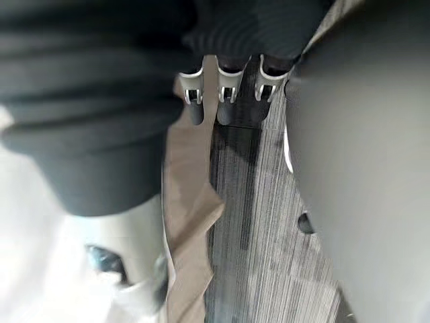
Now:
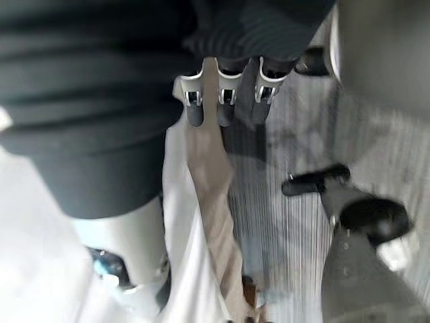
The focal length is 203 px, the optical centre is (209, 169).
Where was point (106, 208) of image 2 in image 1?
on the gripper
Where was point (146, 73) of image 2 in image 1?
on the gripper
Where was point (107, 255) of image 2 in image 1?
on the gripper
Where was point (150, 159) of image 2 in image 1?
on the gripper
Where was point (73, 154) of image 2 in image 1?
on the gripper
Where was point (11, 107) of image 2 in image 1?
on the gripper
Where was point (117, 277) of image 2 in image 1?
on the gripper
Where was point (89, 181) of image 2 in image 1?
on the gripper
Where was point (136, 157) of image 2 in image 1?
on the gripper
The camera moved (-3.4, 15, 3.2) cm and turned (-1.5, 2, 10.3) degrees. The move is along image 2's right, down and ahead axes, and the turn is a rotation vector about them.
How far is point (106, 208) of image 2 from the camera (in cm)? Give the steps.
Same point in image 1: it moves with the camera, so can't triangulate
Depth by eye ≈ 6.8 cm
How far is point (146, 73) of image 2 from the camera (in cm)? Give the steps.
Same point in image 1: it moves with the camera, so can't triangulate
Depth by eye ≈ 5.2 cm
